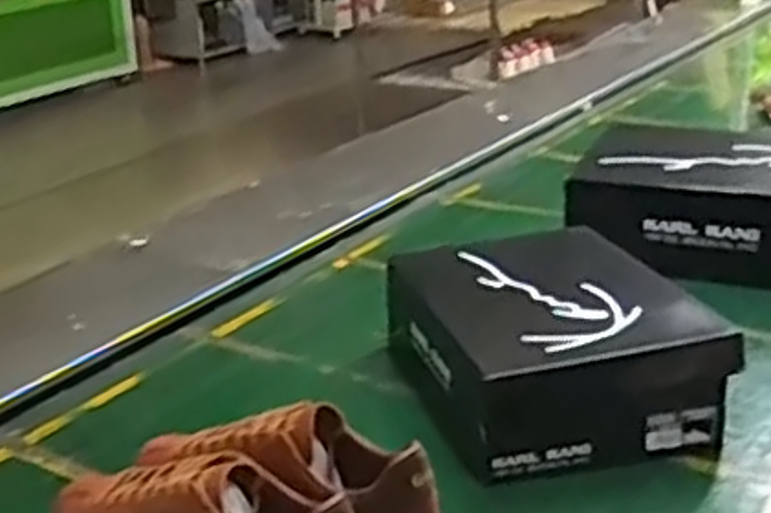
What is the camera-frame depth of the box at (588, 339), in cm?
110.5
